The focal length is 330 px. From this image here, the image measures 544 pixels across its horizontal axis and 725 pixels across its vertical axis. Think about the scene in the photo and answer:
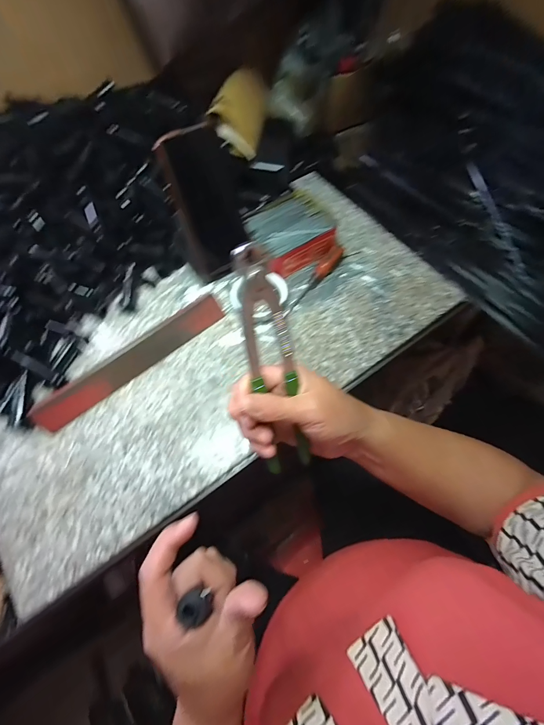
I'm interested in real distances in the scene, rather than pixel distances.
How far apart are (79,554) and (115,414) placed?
14.8cm

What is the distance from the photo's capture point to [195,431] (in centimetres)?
39.0

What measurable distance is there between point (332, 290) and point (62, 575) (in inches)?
18.26

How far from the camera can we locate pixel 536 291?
1.486 feet

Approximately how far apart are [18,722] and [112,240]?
127.0cm

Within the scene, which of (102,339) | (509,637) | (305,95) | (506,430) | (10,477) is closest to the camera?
(509,637)

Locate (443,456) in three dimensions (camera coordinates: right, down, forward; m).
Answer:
(0.157, 0.086, 0.299)

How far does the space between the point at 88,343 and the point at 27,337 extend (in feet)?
0.22

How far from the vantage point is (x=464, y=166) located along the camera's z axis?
514mm

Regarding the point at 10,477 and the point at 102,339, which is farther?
the point at 102,339

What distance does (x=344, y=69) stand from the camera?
0.60 m

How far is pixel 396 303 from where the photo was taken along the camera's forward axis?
47.7cm

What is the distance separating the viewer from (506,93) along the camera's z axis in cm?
49.9

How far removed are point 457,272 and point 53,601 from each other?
641 mm

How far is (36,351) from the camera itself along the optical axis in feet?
1.35

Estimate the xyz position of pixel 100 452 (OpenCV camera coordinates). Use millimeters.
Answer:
(-200, 105, 381)

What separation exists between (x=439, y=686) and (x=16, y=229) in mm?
629

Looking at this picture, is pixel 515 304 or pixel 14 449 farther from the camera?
pixel 515 304

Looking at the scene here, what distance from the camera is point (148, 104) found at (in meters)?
0.55

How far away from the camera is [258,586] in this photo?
19.5cm

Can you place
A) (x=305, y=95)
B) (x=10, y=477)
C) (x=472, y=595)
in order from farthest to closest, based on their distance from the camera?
1. (x=305, y=95)
2. (x=10, y=477)
3. (x=472, y=595)

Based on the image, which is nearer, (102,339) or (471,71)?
(102,339)

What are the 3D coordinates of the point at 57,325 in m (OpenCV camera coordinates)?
(-0.294, -0.051, 0.447)
